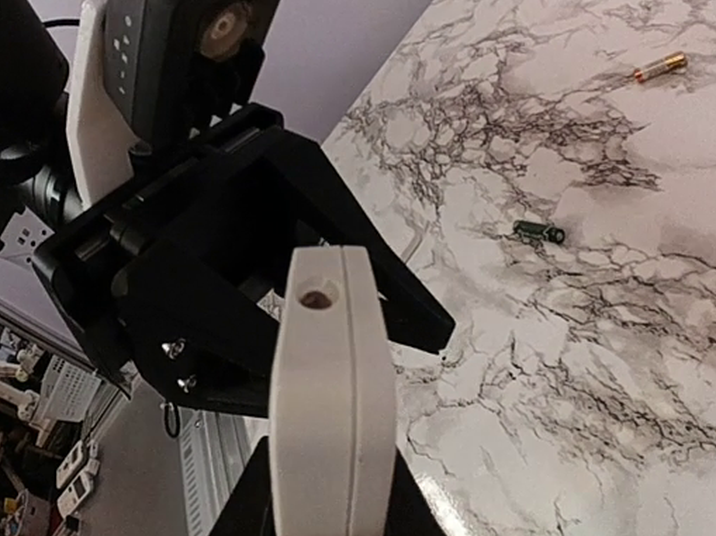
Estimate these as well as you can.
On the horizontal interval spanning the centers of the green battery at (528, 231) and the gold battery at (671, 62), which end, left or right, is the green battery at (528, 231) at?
left

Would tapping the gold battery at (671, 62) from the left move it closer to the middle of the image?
no

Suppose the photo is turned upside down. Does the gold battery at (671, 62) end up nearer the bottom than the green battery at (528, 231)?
yes

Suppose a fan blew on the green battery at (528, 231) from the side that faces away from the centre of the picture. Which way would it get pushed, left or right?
left

